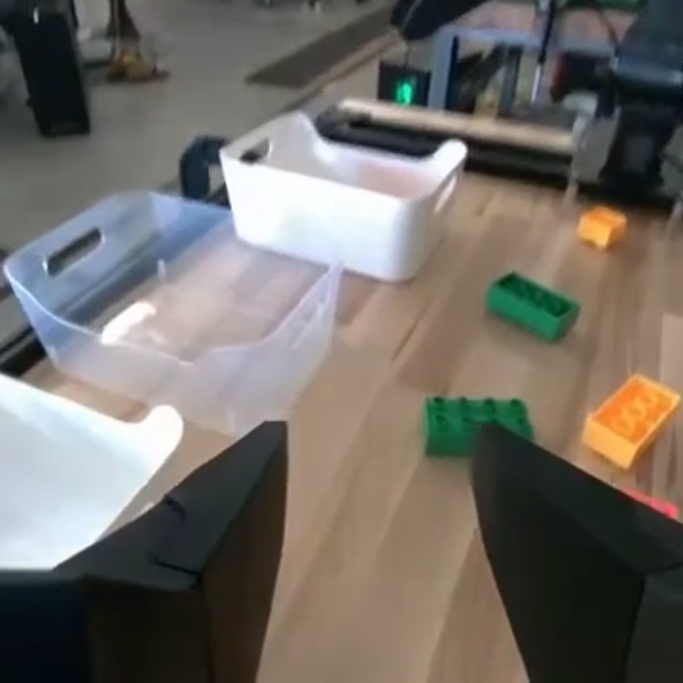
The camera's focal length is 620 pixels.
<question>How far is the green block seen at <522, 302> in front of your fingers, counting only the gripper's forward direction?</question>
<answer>around 35.4 centimeters</answer>
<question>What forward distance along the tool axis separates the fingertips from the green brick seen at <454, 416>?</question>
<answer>around 24.2 centimeters</answer>
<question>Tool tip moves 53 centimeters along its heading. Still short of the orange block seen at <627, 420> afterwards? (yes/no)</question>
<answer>no</answer>
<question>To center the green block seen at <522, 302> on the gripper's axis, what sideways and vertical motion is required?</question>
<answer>right by 13.2 centimeters and down by 7.2 centimeters</answer>
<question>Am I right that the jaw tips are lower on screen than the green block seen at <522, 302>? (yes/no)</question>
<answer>yes</answer>
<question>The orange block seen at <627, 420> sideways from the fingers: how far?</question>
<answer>right by 16.5 centimeters</answer>
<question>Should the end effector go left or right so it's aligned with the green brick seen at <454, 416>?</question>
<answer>right</answer>
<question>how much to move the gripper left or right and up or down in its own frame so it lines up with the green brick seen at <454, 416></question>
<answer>right by 6.2 centimeters and down by 11.2 centimeters</answer>
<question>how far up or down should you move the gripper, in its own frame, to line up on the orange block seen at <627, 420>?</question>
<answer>down by 11.2 centimeters</answer>
